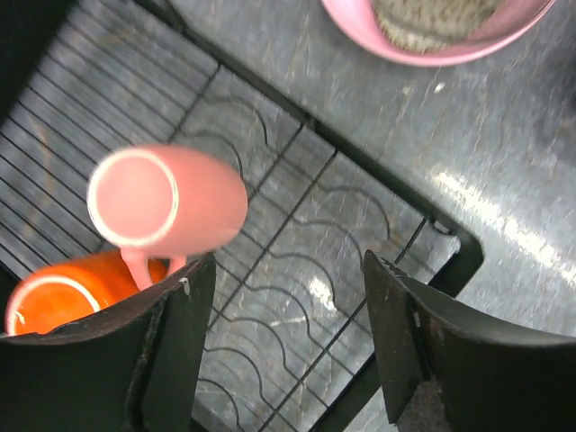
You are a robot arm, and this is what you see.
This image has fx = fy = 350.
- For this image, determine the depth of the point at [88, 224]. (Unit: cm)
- 34.8 centimeters.
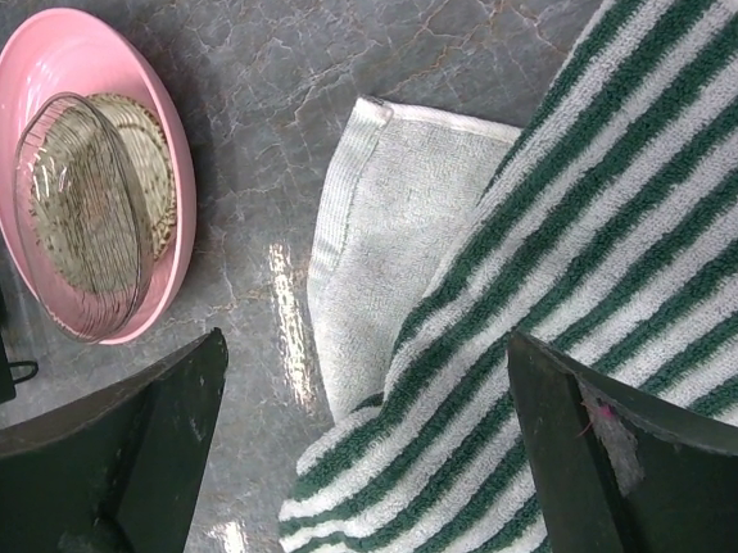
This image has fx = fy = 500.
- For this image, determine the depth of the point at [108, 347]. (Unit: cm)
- 37.2 centimeters.
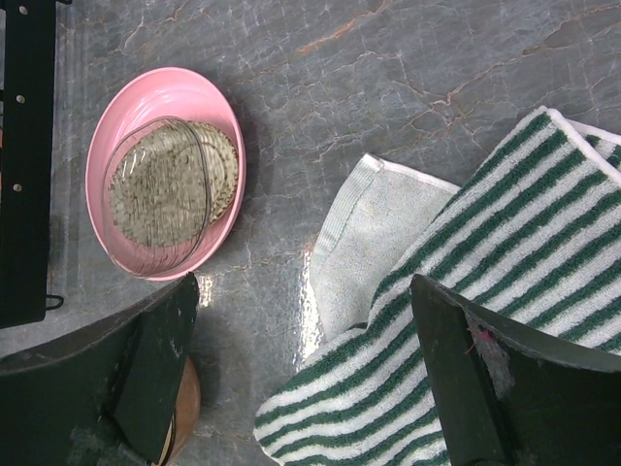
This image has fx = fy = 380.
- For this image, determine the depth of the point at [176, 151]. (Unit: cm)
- 36.5 centimeters.
